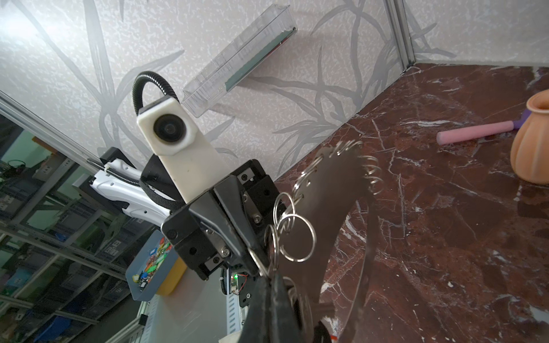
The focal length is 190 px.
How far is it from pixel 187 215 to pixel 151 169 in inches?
3.99

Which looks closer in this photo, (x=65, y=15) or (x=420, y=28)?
(x=65, y=15)

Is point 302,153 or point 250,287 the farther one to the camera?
point 302,153

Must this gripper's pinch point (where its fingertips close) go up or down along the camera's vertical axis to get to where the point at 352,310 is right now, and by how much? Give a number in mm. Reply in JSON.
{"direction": "down", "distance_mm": 169}

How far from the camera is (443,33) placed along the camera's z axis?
1.763 feet

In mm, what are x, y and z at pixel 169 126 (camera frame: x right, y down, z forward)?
(-72, -32, 143)

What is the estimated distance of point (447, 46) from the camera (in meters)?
0.55

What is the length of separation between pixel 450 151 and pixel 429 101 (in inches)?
6.98

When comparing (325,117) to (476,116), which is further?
(325,117)

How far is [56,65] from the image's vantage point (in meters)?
0.52

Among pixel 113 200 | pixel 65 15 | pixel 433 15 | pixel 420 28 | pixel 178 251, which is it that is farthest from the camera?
pixel 420 28

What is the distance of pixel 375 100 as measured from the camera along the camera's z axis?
0.64 metres

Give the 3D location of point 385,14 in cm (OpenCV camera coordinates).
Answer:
(37.7, -47.4, 61.5)

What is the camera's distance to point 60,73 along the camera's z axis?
53.0 centimetres

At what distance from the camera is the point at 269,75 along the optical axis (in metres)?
0.64

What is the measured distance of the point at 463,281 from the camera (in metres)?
0.28

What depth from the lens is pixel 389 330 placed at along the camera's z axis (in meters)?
0.29

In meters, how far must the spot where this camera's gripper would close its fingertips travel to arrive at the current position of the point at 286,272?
0.01

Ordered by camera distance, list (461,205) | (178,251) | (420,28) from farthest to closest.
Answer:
(420,28), (461,205), (178,251)

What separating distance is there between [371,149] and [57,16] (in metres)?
0.86

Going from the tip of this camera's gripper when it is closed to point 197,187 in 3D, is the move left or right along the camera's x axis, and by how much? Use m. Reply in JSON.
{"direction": "left", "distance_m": 0.063}

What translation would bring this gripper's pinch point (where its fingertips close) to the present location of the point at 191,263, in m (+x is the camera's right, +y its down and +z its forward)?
(-0.065, 0.023, 0.072)

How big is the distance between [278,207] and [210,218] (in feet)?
0.23

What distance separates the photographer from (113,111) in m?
0.60

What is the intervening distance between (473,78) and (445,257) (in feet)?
1.42

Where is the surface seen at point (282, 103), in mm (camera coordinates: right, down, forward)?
(55, -231, 684)

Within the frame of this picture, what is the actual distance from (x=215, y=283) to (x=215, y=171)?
51.2cm
